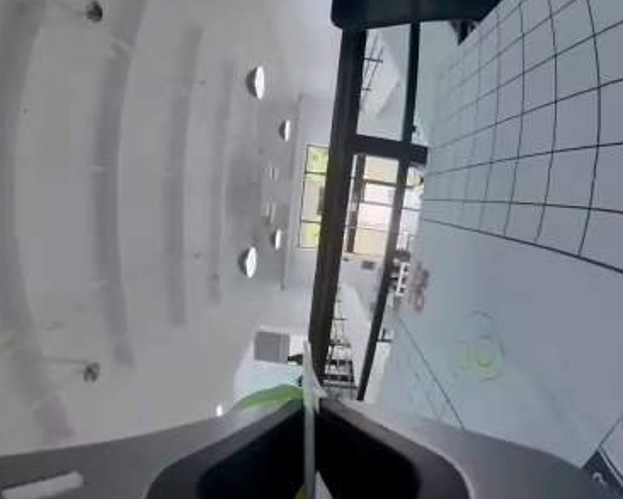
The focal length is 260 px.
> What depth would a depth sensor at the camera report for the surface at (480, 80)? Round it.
40cm.
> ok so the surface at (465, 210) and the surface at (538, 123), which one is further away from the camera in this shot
Looks like the surface at (465, 210).
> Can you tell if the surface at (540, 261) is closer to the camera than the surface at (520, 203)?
Yes.
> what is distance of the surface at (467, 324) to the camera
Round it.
The surface at (467, 324) sits about 38cm away.
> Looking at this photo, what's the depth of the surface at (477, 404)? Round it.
Around 30cm.
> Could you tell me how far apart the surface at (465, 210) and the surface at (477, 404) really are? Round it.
Looks like 34cm.
